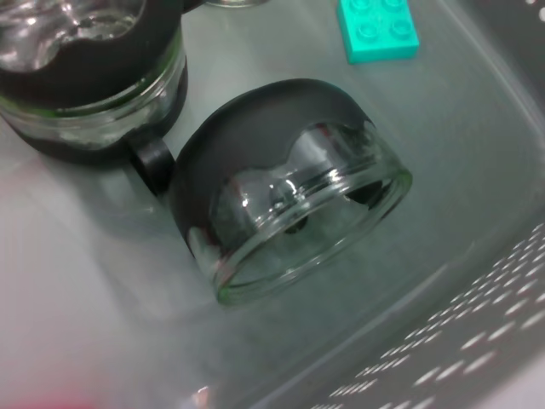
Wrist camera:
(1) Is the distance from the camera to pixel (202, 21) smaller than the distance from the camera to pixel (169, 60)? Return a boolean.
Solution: false
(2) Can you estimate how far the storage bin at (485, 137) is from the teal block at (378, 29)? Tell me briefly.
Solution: About 2.6 inches apart.
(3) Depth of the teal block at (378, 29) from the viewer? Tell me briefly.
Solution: Close to 9.1 inches.
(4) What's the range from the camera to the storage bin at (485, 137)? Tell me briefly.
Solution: The depth is 9.0 inches.
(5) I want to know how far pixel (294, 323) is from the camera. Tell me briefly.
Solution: Maybe 7.7 inches.
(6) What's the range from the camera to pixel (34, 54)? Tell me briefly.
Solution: 5.8 inches or so.
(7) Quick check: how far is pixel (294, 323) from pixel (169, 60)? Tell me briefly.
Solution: About 4.1 inches.
